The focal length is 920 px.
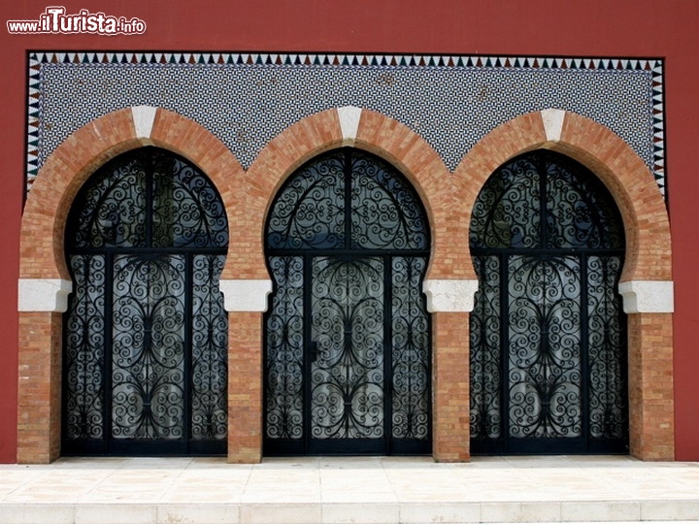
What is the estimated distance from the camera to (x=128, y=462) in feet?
33.0

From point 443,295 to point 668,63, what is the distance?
145 inches

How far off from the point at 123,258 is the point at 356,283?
8.69 ft

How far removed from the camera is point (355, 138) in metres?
10.2

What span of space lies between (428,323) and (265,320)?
1844 mm

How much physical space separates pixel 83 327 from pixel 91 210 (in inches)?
52.3

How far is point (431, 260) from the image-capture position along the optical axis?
10.2 m

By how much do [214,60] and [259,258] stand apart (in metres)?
2.27

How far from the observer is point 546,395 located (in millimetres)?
10516

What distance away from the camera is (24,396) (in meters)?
9.90

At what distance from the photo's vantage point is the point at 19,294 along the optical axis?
391 inches

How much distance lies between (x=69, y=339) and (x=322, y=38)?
4399 millimetres

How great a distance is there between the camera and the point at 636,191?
10.3m

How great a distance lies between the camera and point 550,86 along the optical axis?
34.1ft

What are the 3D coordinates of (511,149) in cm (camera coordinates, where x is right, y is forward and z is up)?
(179, 1027, 124)

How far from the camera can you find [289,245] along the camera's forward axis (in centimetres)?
1048

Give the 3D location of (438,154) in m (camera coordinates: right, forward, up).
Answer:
(0.98, 10.21, 1.18)

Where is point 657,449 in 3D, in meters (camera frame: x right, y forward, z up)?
(3.39, 10.16, -2.07)
